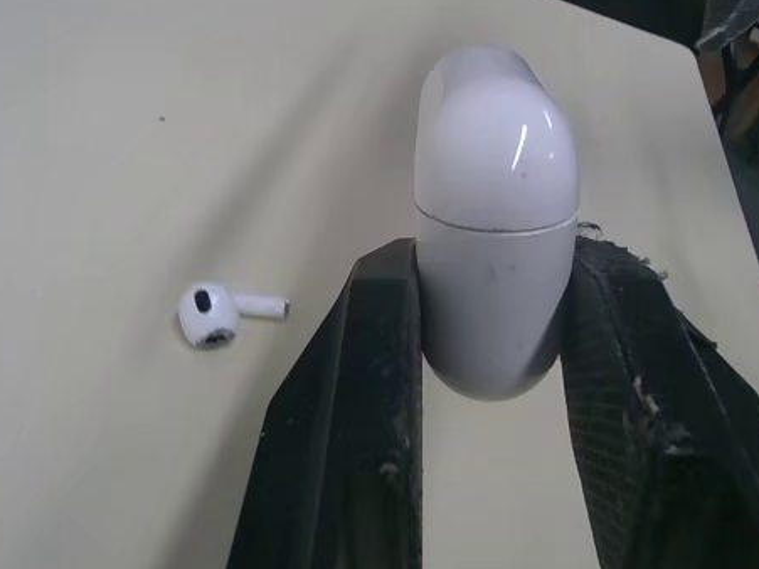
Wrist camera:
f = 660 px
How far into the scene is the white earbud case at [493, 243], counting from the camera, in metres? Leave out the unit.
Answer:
0.076
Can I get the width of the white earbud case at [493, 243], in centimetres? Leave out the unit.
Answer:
1.9
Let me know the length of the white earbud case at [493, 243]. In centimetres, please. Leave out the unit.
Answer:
4.6
